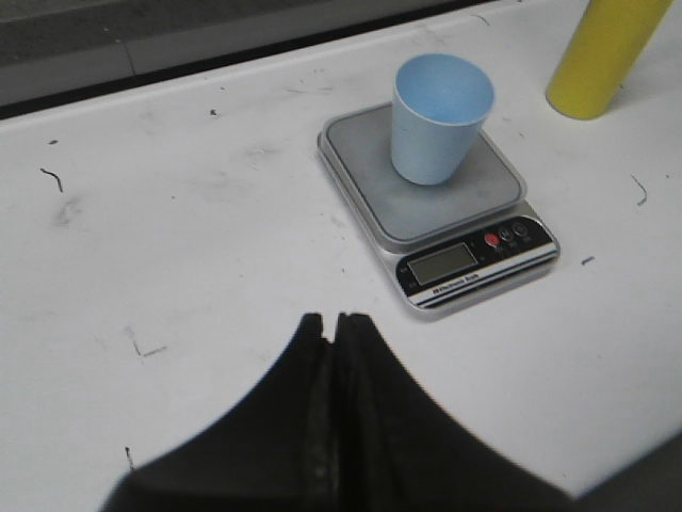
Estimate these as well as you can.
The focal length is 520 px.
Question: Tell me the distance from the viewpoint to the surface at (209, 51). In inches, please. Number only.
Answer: 21.7

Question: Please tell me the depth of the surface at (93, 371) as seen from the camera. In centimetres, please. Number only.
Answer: 37.0

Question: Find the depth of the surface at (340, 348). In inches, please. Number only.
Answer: 4.4

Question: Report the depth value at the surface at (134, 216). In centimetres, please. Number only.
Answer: 44.7

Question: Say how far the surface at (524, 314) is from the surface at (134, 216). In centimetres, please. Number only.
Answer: 33.4

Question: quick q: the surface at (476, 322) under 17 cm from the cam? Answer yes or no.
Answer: no

